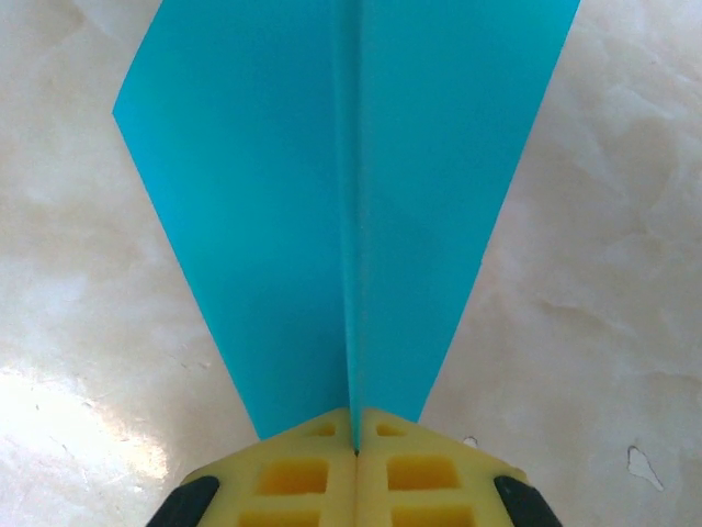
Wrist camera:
The teal-blue paper plane at pixel (274, 198) is how far from the camera?
Options: 3cm | 1cm | 5cm | 11cm
11cm
How much deeper does point (523, 220) sit in the image than point (36, 404)?
Options: 4cm | 2cm | 7cm
2cm
what depth is point (57, 440) at
Options: 50cm | 29cm | 17cm | 10cm
10cm
the camera and point (351, 351) less than 7cm apart?
Options: Yes | No
No
